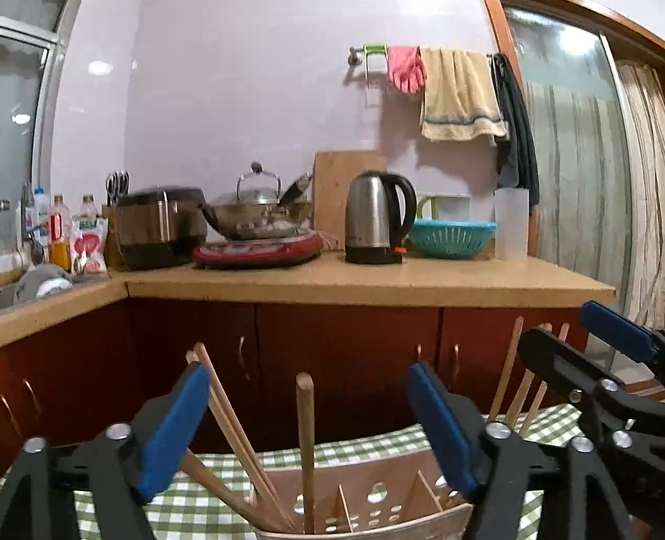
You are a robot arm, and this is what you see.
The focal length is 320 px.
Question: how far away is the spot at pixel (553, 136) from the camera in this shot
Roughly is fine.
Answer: Around 1177mm.

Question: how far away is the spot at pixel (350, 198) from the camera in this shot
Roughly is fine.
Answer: Around 805mm.

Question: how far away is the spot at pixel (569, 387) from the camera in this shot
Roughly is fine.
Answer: Around 94mm.

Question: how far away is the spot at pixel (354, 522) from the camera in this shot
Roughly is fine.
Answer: Around 208mm.

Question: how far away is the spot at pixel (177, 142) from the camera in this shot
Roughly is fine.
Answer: Around 1201mm.

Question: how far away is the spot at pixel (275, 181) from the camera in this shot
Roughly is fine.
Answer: Around 760mm.

